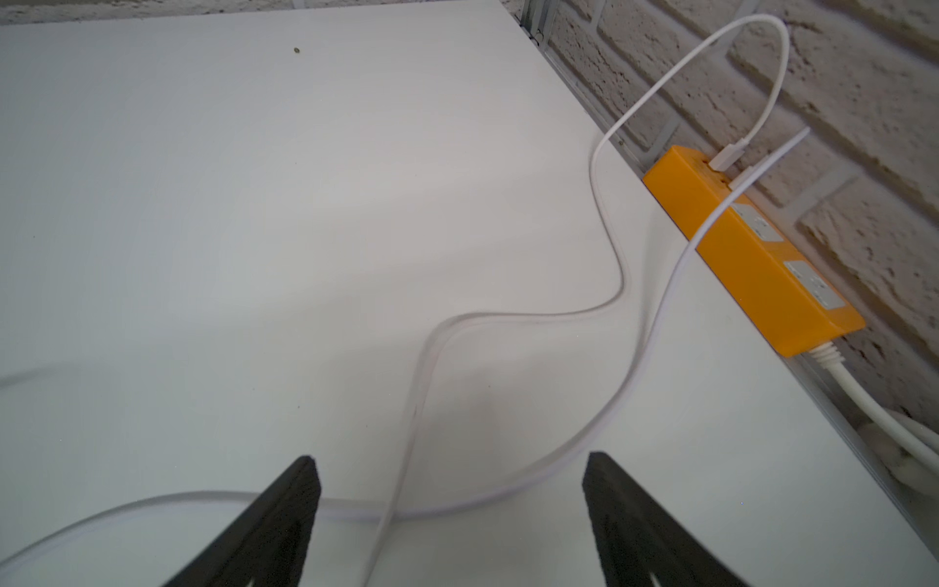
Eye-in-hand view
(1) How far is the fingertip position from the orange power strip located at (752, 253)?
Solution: 9.4 inches.
